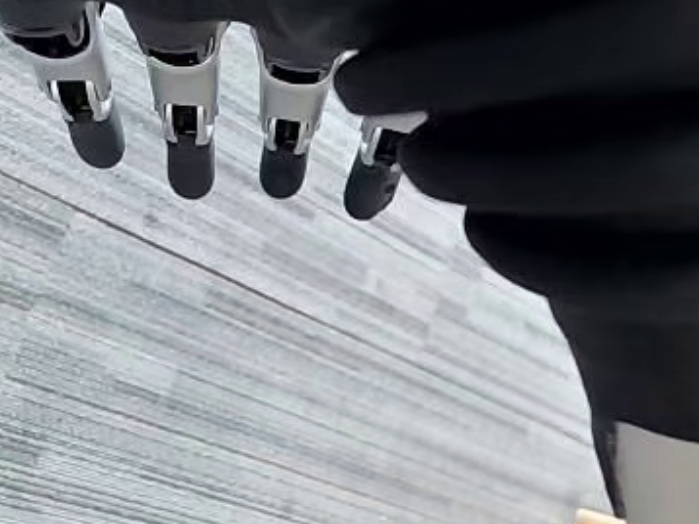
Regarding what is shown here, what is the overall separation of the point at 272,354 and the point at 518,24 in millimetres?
621

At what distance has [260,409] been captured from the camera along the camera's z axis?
64.0cm

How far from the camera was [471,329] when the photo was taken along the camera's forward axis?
0.791 m

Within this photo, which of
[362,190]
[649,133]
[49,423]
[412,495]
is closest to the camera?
[649,133]

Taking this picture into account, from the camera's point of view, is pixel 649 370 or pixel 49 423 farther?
pixel 49 423

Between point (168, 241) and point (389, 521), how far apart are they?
1.395 feet

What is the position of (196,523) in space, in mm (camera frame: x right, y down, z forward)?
(-159, 270, 597)

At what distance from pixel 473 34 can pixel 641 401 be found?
4.9cm

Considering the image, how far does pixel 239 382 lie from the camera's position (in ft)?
2.062

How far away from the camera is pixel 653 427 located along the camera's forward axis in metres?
0.075

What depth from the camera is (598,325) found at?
0.071 m

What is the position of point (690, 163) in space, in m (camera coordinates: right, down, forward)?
(0.028, -0.008, 0.051)

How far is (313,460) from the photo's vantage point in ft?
2.192

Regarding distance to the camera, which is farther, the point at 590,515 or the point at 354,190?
the point at 590,515

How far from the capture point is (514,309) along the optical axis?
829mm

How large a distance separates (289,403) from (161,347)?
6.28 inches

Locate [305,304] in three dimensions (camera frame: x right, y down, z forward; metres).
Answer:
(-0.051, 0.049, 0.674)

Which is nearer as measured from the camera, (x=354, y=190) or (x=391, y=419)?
(x=354, y=190)

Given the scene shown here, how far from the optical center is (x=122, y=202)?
57.8cm

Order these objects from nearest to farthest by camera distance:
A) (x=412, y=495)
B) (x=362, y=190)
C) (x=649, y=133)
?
(x=649, y=133) < (x=362, y=190) < (x=412, y=495)

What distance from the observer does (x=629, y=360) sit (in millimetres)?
71

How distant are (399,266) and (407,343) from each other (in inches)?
3.77

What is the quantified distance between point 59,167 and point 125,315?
0.511 ft
